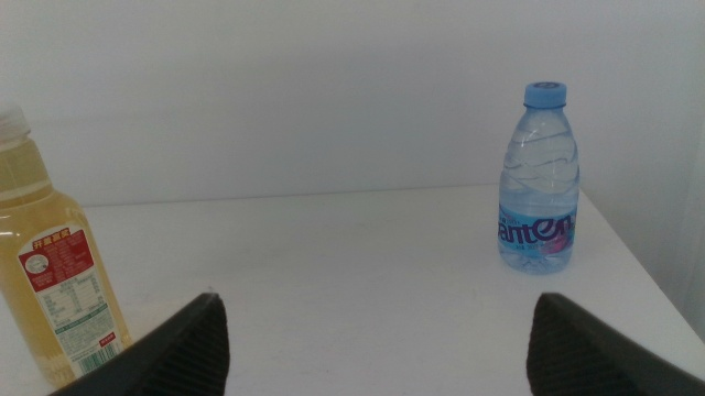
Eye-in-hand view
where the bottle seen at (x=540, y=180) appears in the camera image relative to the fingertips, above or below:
above
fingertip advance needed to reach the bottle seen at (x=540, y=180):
30 cm
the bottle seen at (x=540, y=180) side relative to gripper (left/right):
right
